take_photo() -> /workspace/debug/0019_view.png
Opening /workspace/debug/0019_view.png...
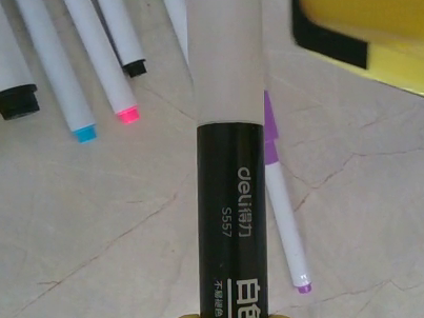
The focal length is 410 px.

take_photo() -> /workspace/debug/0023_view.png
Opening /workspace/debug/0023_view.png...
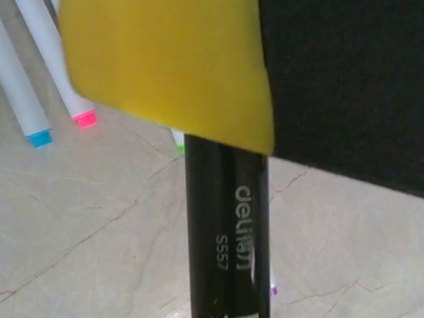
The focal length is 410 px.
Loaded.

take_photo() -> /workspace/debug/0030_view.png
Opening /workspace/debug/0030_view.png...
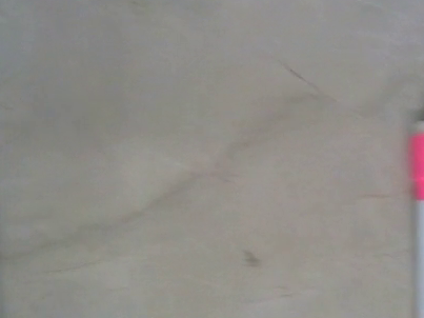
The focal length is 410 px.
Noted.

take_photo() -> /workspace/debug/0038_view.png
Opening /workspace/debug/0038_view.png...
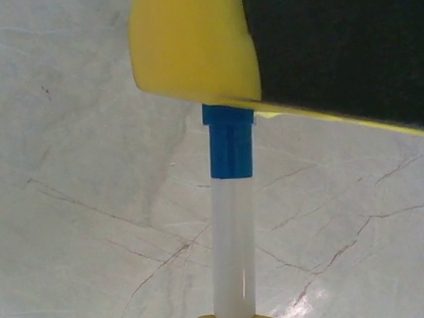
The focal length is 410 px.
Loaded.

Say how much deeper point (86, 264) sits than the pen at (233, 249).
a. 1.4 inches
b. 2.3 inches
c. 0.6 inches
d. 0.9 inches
b.
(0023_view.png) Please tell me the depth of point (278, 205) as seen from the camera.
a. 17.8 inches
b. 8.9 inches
b.
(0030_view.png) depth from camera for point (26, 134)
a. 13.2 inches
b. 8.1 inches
b.
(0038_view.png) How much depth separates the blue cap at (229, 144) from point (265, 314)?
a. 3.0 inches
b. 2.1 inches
a.
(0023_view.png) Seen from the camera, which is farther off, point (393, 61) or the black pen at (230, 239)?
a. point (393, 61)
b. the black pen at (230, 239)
b.
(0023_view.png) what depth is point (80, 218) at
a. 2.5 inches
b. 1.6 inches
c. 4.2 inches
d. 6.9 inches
d.
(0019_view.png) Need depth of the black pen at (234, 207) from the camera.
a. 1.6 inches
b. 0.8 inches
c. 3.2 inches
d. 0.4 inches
c.
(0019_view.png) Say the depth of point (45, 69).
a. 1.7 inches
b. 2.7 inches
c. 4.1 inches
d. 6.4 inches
d.
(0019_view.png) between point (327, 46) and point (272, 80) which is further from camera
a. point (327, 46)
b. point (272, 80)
b.
